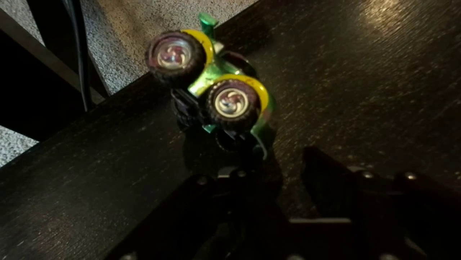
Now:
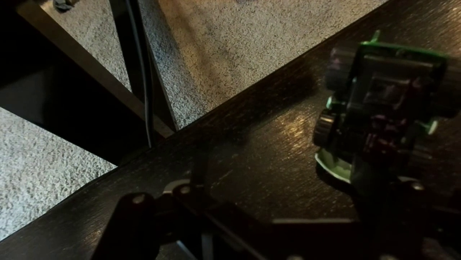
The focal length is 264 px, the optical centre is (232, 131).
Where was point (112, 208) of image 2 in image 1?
[54, 177]
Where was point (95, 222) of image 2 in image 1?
[33, 195]
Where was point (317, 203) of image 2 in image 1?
[280, 145]
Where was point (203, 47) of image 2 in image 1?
[133, 12]
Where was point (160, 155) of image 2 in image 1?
[107, 113]
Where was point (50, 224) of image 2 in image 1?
out of view
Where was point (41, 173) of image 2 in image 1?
out of view
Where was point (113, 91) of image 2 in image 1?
[33, 51]
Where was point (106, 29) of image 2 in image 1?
out of view
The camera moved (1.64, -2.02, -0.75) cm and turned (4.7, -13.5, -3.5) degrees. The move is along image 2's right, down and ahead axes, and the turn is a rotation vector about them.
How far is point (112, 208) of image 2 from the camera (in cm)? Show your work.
Same point in image 1: (54, 177)
Lens distortion: small
Without the rotation = (54, 177) rotated by (-4.7, 13.5, 3.5) degrees = (129, 185)
Shift in y = 185 - 208 = -23 px
Pixels from centre = 185 - 131 = 54 px
Depth = (focal length * move down - pixels from centre * move ahead) / shift = (264 * (-2.02) - 54 * (-0.75)) / (-23) = (-533.28 - (-40.5)) / (-23) = -492.78 / (-23) = 21.4 cm
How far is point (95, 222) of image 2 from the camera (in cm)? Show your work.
Same point in image 1: (33, 195)
Lens distortion: small
Without the rotation = (33, 195) rotated by (-4.7, 13.5, 3.5) degrees = (111, 199)
Shift in y = 199 - 222 = -23 px
Pixels from centre = 199 - 131 = 68 px
Depth = (focal length * move down - pixels from centre * move ahead) / shift = (264 * (-2.02) - 68 * (-0.75)) / (-23) = (-533.28 - (-51)) / (-23) = -482.28 / (-23) = 21.0 cm
